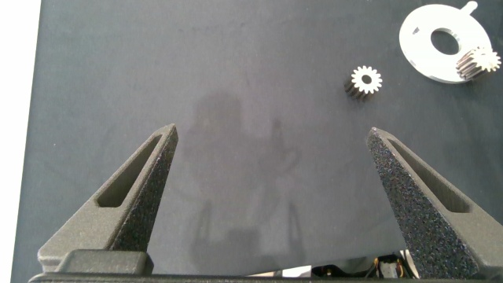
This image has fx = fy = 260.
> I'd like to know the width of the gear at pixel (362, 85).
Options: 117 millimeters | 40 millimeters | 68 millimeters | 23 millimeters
40 millimeters
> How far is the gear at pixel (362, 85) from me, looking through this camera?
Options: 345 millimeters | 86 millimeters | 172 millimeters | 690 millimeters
345 millimeters
